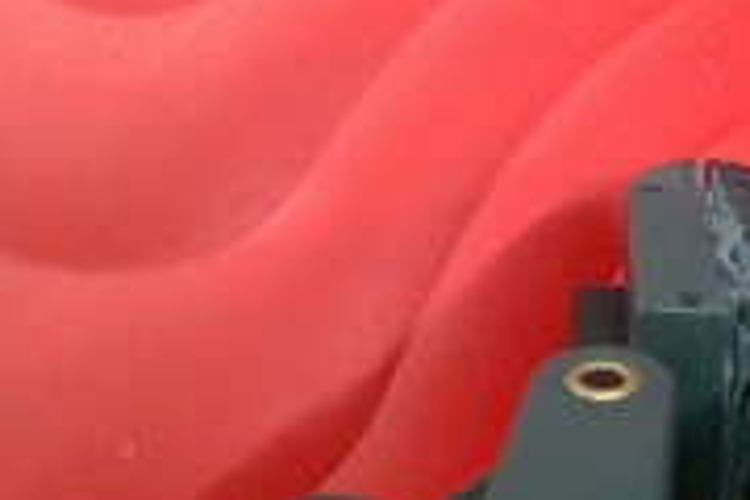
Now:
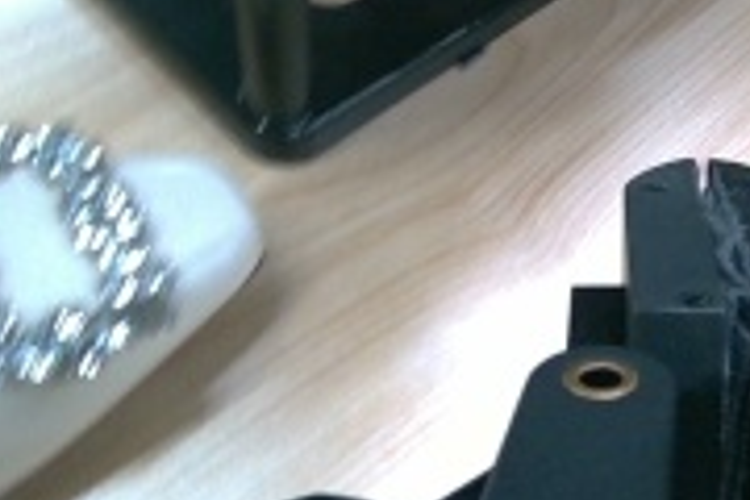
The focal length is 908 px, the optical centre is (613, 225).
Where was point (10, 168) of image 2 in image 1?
out of view
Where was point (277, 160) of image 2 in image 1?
out of view
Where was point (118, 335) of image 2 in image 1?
out of view
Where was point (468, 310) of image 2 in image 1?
out of view
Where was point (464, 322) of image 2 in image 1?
out of view
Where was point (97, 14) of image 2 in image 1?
out of view
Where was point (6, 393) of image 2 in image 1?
out of view
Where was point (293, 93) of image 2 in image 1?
out of view
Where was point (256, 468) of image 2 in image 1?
out of view
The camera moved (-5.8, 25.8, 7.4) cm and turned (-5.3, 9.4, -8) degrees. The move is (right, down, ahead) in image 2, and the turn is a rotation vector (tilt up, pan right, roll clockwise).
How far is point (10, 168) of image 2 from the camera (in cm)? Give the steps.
Match in image 1: out of view, so can't triangulate
Estimated depth ≈ 17.6 cm
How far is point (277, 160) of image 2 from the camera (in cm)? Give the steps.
Match in image 1: out of view, so can't triangulate
Estimated depth ≈ 23.6 cm
